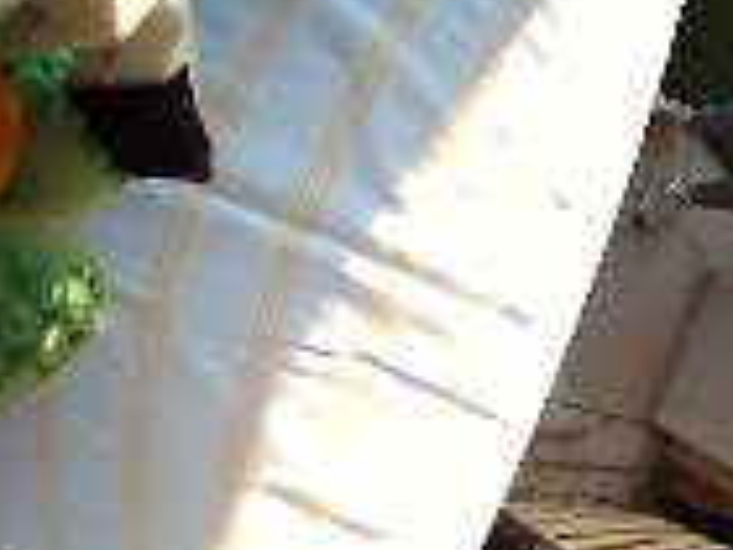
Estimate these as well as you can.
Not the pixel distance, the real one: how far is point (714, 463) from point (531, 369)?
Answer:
167.5 centimetres
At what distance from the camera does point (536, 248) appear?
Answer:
26.8 centimetres
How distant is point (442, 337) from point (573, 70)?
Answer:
22.3 centimetres
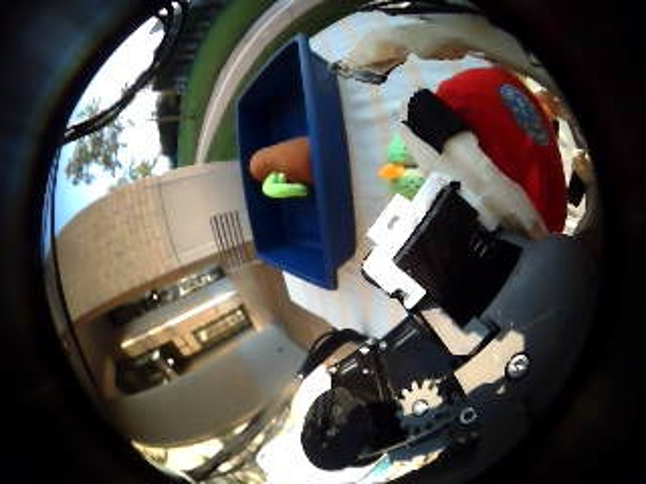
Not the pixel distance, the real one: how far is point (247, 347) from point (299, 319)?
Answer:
236.7 centimetres
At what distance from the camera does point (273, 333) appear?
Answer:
361.7 centimetres
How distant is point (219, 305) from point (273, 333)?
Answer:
247.9 centimetres
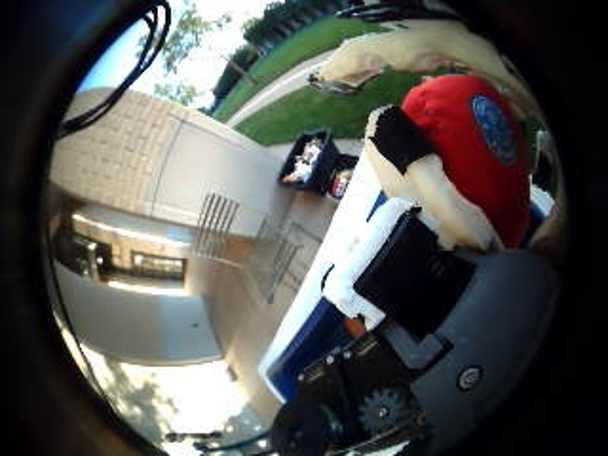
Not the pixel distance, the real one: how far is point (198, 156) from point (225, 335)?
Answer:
290.1 centimetres
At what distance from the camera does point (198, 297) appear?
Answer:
321.2 centimetres
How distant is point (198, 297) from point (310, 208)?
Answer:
422.4 centimetres
